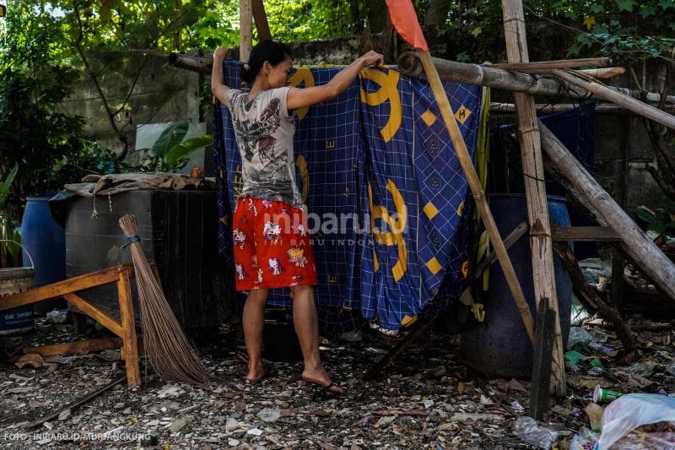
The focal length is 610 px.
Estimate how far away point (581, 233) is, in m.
3.250
